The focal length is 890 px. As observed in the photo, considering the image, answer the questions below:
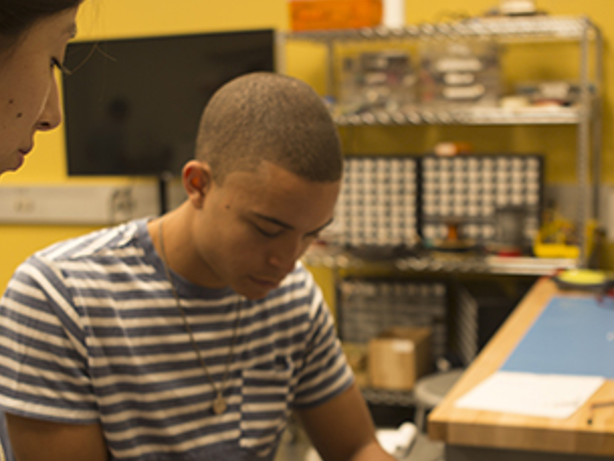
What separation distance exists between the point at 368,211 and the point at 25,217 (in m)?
1.90

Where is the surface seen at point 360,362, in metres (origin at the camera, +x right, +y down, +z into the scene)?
(0.21, 0.52, 3.49)

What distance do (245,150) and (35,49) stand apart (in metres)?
0.55

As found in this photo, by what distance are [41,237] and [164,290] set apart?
338 cm

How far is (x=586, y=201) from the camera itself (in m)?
3.43

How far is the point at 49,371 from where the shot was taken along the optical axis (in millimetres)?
1206

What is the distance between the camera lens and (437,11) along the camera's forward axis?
12.3 feet

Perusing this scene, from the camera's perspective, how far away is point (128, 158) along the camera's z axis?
3929 millimetres

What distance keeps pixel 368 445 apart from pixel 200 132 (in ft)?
1.92

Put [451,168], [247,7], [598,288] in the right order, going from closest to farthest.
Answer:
[598,288] < [451,168] < [247,7]

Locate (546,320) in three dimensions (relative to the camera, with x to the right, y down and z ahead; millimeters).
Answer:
(675, 254, 2499)

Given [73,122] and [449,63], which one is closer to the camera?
[449,63]

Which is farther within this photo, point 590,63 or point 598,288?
point 590,63

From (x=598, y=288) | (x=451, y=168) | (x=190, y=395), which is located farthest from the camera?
(x=451, y=168)

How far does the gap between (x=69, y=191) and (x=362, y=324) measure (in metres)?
1.63

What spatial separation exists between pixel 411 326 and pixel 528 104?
1008 mm

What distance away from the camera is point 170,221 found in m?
1.38

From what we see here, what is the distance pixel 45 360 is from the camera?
1.20m

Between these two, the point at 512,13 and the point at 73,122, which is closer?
the point at 512,13

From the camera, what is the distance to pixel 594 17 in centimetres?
353

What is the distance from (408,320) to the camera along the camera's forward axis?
3.67 meters

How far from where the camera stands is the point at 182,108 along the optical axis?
381cm

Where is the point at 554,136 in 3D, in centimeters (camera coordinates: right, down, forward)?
(99, -37, 360)
